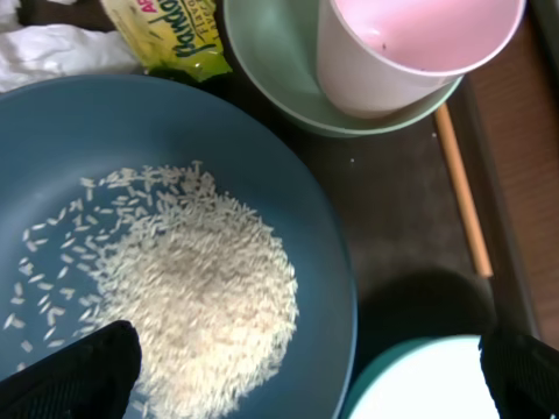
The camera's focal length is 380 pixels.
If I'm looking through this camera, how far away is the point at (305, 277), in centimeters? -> 19.3 cm
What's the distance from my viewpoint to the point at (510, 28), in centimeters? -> 13.2 cm
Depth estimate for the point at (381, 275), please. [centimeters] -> 20.9 cm
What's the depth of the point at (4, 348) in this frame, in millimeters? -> 193 mm
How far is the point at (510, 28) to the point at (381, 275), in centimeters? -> 13.2 cm
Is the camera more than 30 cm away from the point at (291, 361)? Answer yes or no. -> No
